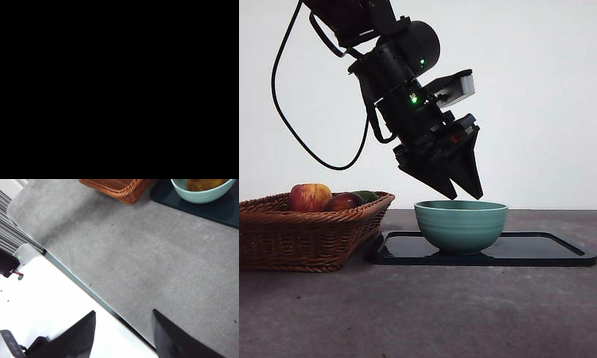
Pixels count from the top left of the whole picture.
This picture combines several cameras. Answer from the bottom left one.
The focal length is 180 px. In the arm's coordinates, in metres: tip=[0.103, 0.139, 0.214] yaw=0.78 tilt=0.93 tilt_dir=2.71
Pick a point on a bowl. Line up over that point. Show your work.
Bowl: pixel (203, 194)
Spot straight below the gripper: (174, 345)
Offset right in the picture ≈ 0.087 m
Offset up in the picture ≈ 0.233 m
Picture right, in the arm's axes = (cos(yaw), sin(yaw)) = (cos(0.78), sin(0.78)) = (0.711, 0.703)
Picture up, in the arm's axes = (-sin(yaw), cos(yaw)) = (-0.703, 0.711)
Move = offset right × picture right + offset up × picture up = 0.087 × (0.711, 0.703) + 0.233 × (-0.703, 0.711) = (-0.102, 0.227) m
New position = tip + move = (0.103, 0.139) + (-0.102, 0.227) = (0.001, 0.366) m
Distance to move = √((-0.102)² + 0.227²) = 0.249 m
Already lined up (within 0.02 m)? 0.249 ≥ 0.02, so no
